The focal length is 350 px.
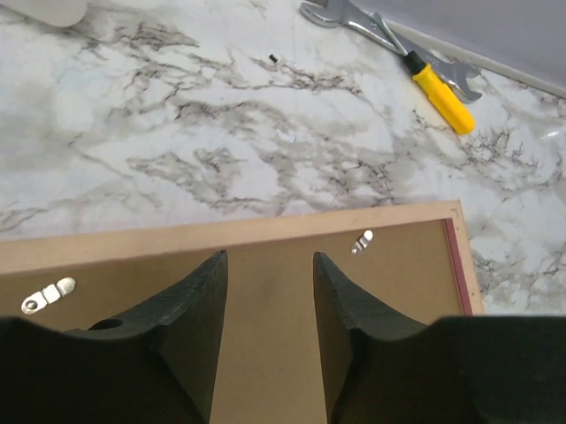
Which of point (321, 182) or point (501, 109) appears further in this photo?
point (501, 109)

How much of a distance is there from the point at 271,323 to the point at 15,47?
0.723 feet

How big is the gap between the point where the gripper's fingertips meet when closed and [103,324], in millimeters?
81

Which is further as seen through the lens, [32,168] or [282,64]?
[282,64]

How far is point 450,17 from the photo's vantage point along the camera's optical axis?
0.35 metres

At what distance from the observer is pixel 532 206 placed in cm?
38.8

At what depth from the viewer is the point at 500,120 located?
392 mm

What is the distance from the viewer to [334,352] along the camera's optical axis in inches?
2.95

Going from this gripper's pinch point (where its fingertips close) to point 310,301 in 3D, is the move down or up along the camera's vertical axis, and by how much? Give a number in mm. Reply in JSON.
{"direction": "down", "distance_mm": 39}

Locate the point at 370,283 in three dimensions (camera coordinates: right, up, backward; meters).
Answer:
(0.063, -0.050, -0.259)

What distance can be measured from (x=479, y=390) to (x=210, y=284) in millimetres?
87

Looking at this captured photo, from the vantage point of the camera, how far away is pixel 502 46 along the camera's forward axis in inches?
15.73

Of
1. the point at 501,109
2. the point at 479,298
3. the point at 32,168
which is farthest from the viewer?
the point at 501,109

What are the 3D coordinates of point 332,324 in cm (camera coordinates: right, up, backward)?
(1.1, -2.6, -8.3)

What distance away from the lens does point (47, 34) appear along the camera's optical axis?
7.99 inches

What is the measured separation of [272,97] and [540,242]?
1.113ft

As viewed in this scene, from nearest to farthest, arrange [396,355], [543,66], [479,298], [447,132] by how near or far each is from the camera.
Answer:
[396,355]
[479,298]
[447,132]
[543,66]

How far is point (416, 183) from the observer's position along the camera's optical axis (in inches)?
12.37

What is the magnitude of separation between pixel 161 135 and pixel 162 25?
0.08 meters

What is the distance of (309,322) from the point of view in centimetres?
23.2

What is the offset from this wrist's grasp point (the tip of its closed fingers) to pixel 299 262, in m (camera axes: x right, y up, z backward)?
(0.016, -0.013, -0.088)

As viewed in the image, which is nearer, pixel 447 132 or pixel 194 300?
pixel 194 300

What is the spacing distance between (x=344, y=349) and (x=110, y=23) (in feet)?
0.81

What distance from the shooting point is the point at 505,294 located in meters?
0.34

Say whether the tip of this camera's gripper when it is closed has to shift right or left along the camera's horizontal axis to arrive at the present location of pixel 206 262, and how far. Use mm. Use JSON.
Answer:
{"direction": "left", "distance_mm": 23}

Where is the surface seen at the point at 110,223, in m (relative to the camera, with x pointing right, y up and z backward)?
(-0.102, -0.004, -0.199)

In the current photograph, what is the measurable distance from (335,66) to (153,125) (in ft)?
0.54
